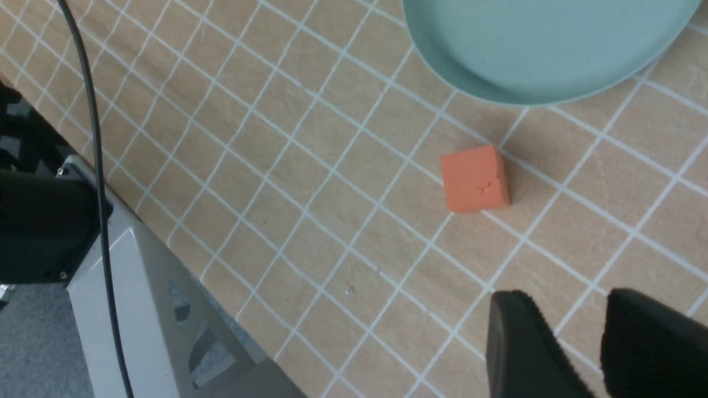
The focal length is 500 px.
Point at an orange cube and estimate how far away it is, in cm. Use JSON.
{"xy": [475, 178], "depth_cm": 30.6}
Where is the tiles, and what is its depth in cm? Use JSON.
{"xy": [569, 300], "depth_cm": 31.0}
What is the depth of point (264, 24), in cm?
42.6
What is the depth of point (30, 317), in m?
1.455
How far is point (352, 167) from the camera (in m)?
0.379
